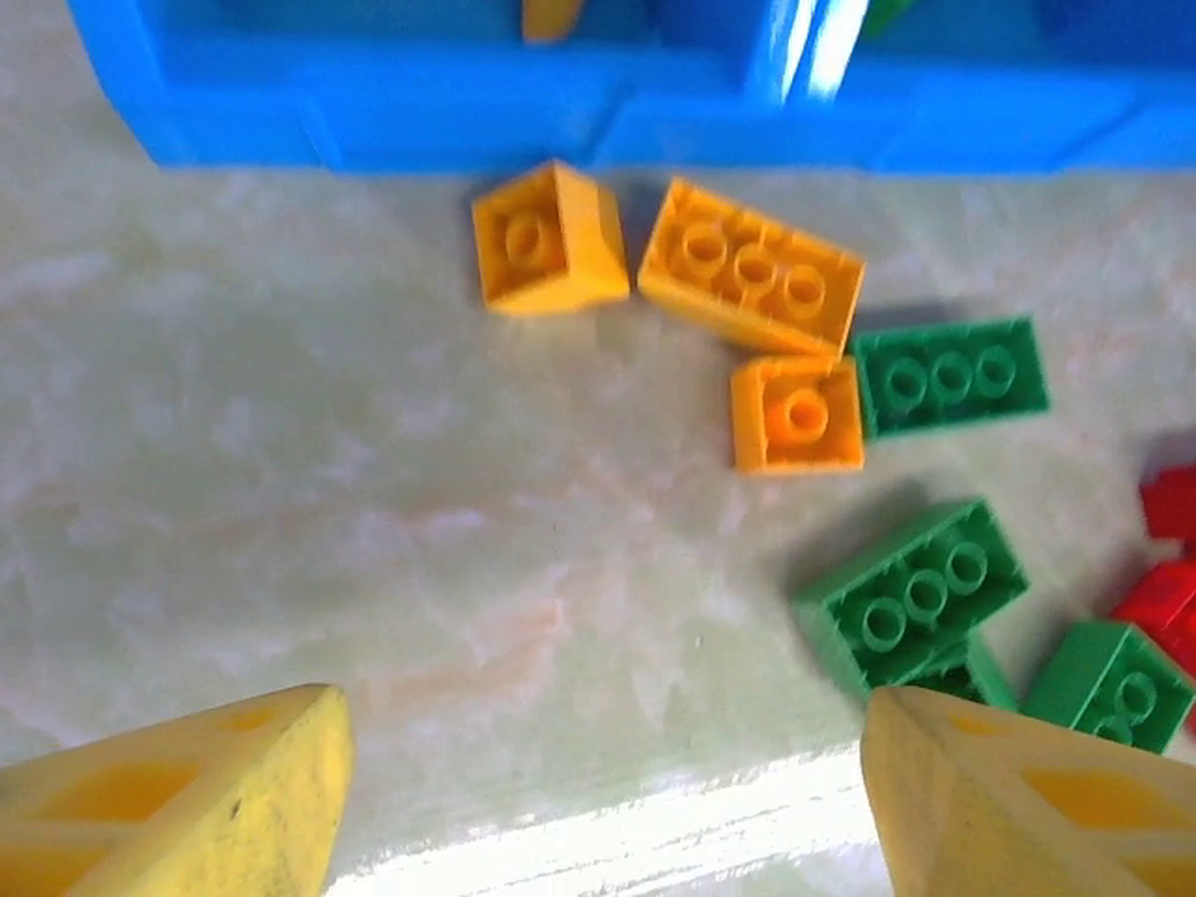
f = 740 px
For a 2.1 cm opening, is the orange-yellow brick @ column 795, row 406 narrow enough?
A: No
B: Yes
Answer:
A
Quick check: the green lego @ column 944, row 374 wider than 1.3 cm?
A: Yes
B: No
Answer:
A
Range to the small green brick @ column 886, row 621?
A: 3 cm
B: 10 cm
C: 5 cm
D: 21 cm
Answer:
D
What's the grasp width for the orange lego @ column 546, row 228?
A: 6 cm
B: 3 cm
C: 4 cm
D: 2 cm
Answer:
C
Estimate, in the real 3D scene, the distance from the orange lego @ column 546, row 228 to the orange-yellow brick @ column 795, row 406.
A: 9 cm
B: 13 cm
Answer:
A
